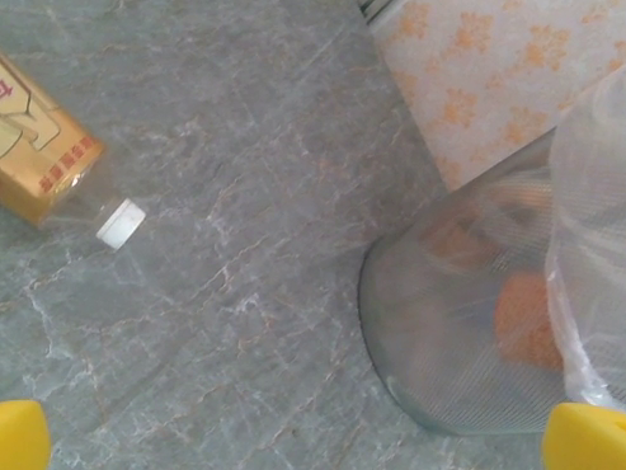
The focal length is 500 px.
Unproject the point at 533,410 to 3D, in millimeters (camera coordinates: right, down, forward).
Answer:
(160, 127, 366)

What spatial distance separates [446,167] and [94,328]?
53.6cm

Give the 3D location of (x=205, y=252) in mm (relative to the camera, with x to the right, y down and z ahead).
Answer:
(-83, 13, 380)

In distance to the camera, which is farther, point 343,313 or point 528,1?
point 528,1

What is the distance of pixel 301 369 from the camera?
39.4 centimetres

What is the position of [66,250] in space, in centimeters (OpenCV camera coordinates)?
(-15.9, 1.0, 31.4)

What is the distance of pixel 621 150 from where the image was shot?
29.1 centimetres

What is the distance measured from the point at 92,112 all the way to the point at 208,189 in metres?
0.105

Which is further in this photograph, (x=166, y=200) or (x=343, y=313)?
(x=343, y=313)

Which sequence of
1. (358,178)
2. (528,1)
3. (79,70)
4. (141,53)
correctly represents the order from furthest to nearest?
(528,1), (358,178), (141,53), (79,70)

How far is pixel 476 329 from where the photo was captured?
15.05 inches

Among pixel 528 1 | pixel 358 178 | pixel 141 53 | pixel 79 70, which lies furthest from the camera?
pixel 528 1

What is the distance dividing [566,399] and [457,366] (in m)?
0.079

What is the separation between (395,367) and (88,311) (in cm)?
25.3

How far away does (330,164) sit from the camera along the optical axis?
1.694ft

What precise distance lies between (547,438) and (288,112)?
448 mm

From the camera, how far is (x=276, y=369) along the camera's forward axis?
379mm

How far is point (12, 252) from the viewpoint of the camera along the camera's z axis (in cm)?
29.3

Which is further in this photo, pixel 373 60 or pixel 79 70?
pixel 373 60

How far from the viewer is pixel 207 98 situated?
0.444 metres

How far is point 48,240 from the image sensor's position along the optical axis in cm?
31.0

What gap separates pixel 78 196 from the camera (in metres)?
0.332

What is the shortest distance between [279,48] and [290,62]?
0.060 ft
